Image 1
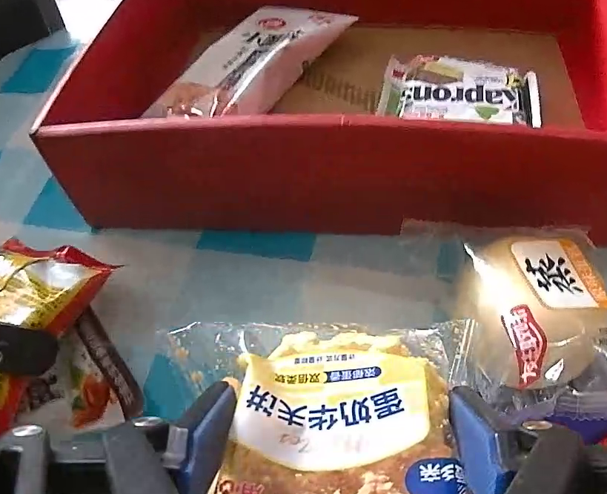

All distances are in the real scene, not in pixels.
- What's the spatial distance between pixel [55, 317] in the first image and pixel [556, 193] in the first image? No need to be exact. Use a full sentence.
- The distance of pixel [55, 317] in the first image from pixel [556, 193] in the first image is about 208 millimetres.
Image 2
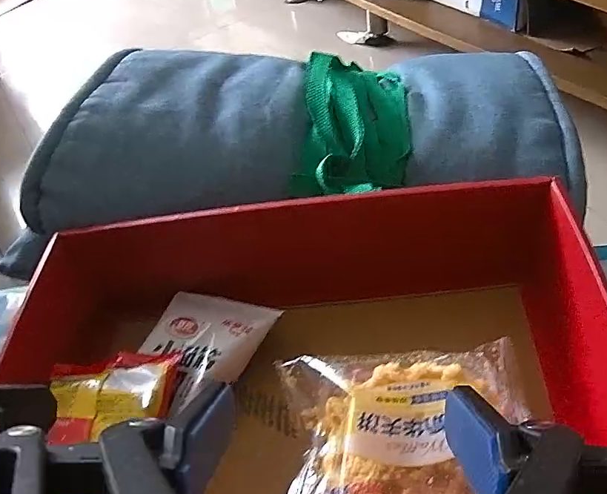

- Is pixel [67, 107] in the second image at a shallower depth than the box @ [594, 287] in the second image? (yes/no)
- No
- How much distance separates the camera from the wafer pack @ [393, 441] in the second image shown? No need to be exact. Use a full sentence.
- The estimated depth of the wafer pack @ [393, 441] in the second image shown from the camera is 196 millimetres.
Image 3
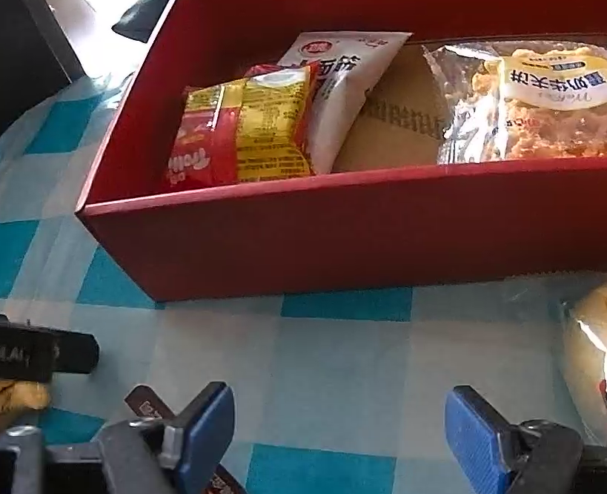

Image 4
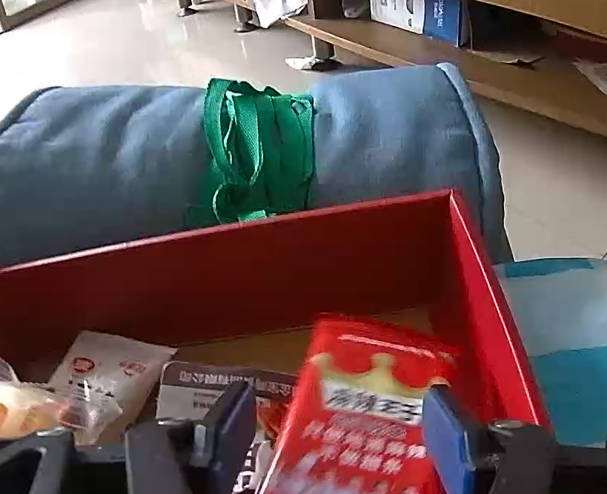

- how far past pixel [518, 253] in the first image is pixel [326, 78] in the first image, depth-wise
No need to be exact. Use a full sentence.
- From the viewpoint, pixel [326, 78] in the first image is farther than pixel [518, 253] in the first image by approximately 130 millimetres.
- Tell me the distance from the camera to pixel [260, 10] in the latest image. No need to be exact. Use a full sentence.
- The distance between the lens and pixel [260, 10] in the latest image is 1176 millimetres.
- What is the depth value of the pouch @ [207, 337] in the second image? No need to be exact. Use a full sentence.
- From the lens, the pouch @ [207, 337] in the second image is about 278 millimetres away.
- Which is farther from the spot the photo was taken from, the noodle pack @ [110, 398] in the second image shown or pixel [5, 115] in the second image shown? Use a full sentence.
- Between pixel [5, 115] in the second image shown and the noodle pack @ [110, 398] in the second image shown, the one that lies farther from the camera is pixel [5, 115] in the second image shown.
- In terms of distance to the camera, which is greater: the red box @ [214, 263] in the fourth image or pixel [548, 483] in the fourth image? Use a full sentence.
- Measured from the camera, the farther of the red box @ [214, 263] in the fourth image and pixel [548, 483] in the fourth image is the red box @ [214, 263] in the fourth image.
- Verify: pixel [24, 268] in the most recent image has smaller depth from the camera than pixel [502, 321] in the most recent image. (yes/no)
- No
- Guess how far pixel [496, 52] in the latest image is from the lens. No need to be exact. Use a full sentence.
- The distance from the camera to pixel [496, 52] in the latest image comes out to 873 millimetres.
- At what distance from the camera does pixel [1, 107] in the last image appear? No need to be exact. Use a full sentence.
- Pixel [1, 107] in the last image sits 1438 millimetres from the camera.
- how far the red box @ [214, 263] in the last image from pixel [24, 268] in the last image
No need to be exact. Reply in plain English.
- Straight-line distance, the red box @ [214, 263] in the last image to pixel [24, 268] in the last image: 109 millimetres.
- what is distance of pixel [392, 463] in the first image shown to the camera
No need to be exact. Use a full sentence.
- The range from the camera to pixel [392, 463] in the first image shown is 116 millimetres.
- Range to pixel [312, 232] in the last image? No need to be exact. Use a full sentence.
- Pixel [312, 232] in the last image appears at a camera distance of 265 millimetres.
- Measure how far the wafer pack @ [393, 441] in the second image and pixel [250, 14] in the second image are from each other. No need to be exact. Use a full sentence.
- The straight-line distance between the wafer pack @ [393, 441] in the second image and pixel [250, 14] in the second image is 1448 millimetres.
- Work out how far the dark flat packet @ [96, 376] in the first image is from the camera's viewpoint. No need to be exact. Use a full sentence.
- The distance from the camera to the dark flat packet @ [96, 376] in the first image comes out to 209 millimetres.
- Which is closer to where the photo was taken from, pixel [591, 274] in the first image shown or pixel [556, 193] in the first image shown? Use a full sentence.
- Looking at pixel [591, 274] in the first image shown and pixel [556, 193] in the first image shown, what sits nearer the lens is pixel [591, 274] in the first image shown.
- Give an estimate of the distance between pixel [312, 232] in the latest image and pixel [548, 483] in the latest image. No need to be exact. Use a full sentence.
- distance from pixel [312, 232] in the latest image to pixel [548, 483] in the latest image is roughly 202 millimetres
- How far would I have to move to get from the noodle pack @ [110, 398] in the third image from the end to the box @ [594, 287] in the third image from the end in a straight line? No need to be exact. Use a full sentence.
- The distance of the noodle pack @ [110, 398] in the third image from the end from the box @ [594, 287] in the third image from the end is about 223 millimetres.
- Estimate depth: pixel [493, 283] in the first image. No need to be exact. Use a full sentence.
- Relative to the camera, pixel [493, 283] in the first image sits at a depth of 180 millimetres.
